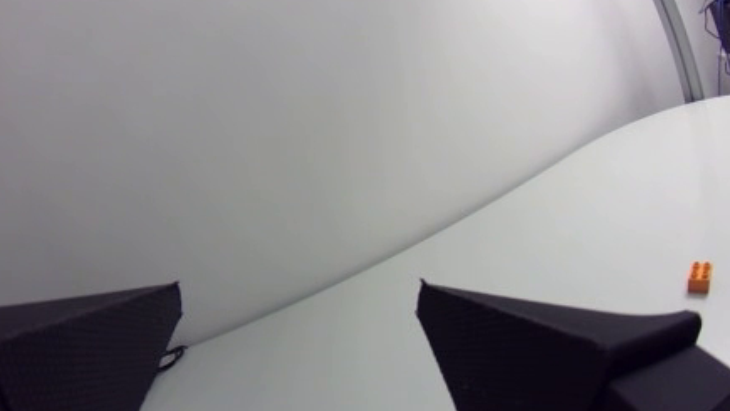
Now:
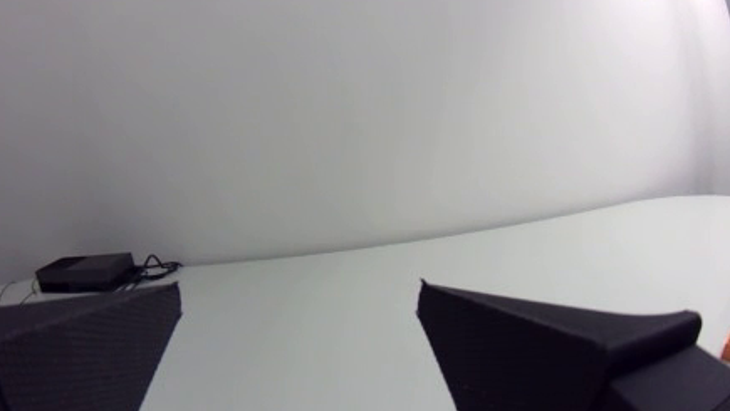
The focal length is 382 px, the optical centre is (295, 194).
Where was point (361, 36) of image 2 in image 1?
[280, 91]
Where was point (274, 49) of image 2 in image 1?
[204, 129]
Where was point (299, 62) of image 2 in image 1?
[231, 134]
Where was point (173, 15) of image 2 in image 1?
[102, 123]
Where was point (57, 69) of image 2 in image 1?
[11, 201]
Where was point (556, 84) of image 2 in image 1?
[474, 71]
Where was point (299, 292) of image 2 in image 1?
[299, 344]
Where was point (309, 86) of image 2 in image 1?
[247, 153]
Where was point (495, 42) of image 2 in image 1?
[406, 53]
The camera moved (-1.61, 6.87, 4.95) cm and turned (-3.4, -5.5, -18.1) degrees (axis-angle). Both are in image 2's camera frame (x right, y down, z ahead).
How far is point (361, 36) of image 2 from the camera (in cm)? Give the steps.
Same point in image 1: (280, 91)
Lens distortion: too large to triangulate
Depth by eye ≈ 71.3 cm
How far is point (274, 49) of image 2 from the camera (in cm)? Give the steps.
Same point in image 1: (204, 129)
Lens distortion: too large to triangulate
Depth by eye ≈ 73.7 cm
